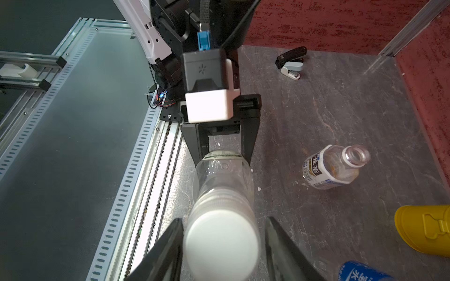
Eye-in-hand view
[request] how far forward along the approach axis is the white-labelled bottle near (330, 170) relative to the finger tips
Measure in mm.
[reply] Around 145 millimetres.
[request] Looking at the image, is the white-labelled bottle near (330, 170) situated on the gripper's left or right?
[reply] Right.
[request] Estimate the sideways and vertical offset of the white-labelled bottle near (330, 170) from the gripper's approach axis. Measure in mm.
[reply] Right by 174 millimetres; down by 70 millimetres.
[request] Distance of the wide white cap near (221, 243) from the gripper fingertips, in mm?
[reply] Around 24 millimetres.
